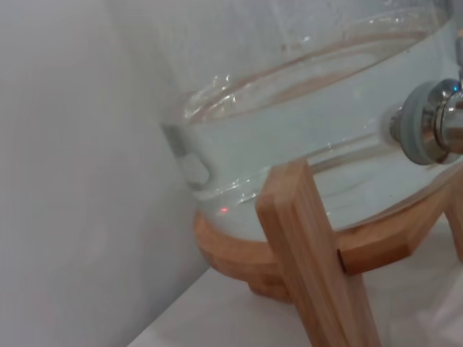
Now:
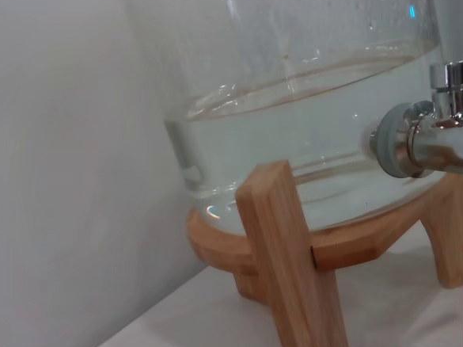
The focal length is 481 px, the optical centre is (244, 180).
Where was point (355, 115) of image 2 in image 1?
[371, 101]
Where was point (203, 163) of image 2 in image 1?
[208, 168]
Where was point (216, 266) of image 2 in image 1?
[233, 277]
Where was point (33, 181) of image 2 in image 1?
[22, 197]
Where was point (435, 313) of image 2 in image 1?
[461, 295]
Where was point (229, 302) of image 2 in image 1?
[242, 301]
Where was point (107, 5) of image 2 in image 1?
[79, 0]
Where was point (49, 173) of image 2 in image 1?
[38, 187]
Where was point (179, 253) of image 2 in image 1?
[182, 253]
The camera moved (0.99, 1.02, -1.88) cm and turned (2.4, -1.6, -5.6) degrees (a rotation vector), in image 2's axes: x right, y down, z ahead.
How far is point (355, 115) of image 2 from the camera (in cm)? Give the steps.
In image 1: (371, 101)
Lens distortion: small
Without the rotation = (371, 101) rotated by (-2.4, 1.6, 5.6) degrees = (391, 134)
Parallax in x = 391 − 355 = 36 px
Pixels from centre = 391 − 244 = 147 px
Depth = (focal length × move right − pixels from centre × move ahead) / parallax = (481 × 0.99 − 147 × (-1.88)) / 36 = (476.19 − (-276.36)) / 36 = 752.55 / 36 = 20.9 cm
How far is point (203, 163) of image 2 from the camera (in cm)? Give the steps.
In image 1: (208, 168)
Lens distortion: small
Without the rotation = (208, 168) rotated by (-2.4, 1.6, 5.6) degrees = (222, 185)
Parallax in y = 185 − 163 = 22 px
Pixels from centre = 185 − 180 = 5 px
Depth = (focal length × move down − pixels from centre × move ahead) / parallax = (481 × 1.02 − 5 × (-1.88)) / 22 = (490.62 − (-9.4)) / 22 = 500.02 / 22 = 22.7 cm
